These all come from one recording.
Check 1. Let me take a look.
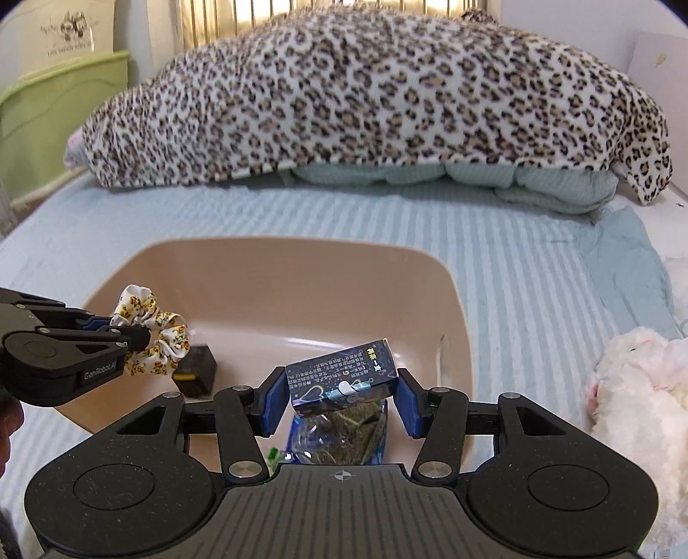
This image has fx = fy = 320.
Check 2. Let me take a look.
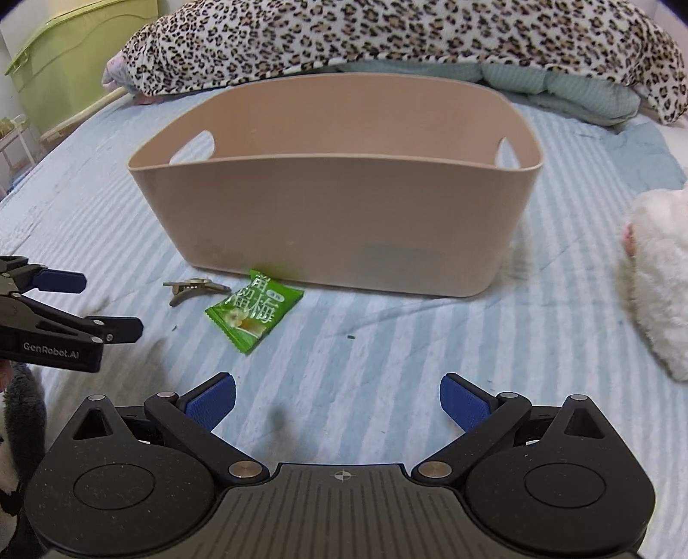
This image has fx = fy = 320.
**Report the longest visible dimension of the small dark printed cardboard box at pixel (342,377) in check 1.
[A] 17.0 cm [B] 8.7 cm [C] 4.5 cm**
C

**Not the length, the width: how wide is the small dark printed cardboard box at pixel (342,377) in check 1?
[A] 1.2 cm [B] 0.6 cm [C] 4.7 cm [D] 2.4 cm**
D

